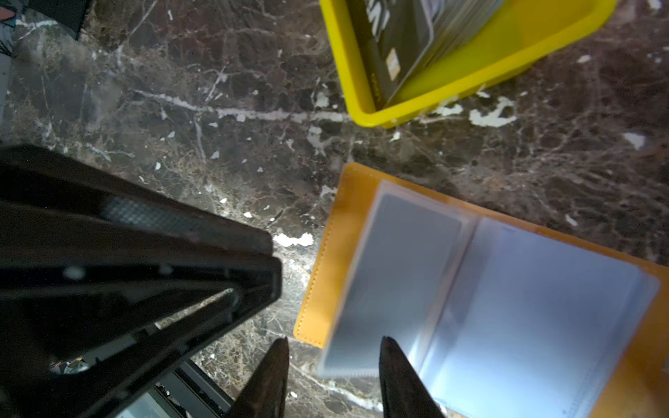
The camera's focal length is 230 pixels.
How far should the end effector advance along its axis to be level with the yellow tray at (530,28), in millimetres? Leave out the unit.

72

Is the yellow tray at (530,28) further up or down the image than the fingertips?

up

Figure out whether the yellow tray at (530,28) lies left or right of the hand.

right

